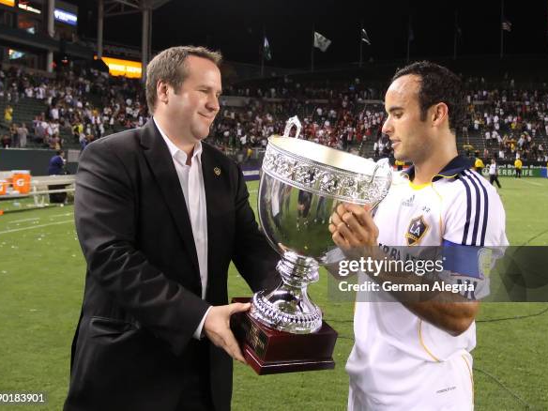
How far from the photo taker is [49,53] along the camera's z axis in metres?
35.2

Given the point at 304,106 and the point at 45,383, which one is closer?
the point at 45,383

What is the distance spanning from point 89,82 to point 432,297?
36141 mm

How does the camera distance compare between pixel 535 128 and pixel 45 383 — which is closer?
pixel 45 383

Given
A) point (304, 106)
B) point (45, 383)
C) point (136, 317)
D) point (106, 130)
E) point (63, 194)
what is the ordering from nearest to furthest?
point (136, 317) → point (45, 383) → point (63, 194) → point (106, 130) → point (304, 106)

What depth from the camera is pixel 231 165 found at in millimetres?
2249

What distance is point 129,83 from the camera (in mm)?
38664

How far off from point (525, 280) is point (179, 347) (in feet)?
18.3

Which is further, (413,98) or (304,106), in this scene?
(304,106)

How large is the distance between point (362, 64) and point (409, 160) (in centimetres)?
5745

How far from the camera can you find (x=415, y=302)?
1.68 meters

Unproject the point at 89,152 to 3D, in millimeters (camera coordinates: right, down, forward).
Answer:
(-651, -187, 1847)

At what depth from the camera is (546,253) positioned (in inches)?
336

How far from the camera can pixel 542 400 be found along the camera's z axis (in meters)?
3.87

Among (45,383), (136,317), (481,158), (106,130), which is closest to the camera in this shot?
(136,317)

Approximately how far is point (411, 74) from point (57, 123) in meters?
25.4

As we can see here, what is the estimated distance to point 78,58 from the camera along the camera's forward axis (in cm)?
3883

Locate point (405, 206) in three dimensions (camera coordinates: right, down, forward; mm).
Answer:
(500, 5, 1979)

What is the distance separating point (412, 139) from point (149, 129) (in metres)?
1.00

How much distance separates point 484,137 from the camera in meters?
38.2

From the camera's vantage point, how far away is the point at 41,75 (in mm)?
32302

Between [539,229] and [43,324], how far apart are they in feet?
35.0

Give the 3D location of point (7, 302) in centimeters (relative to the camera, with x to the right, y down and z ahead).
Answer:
(-298, 109, 585)
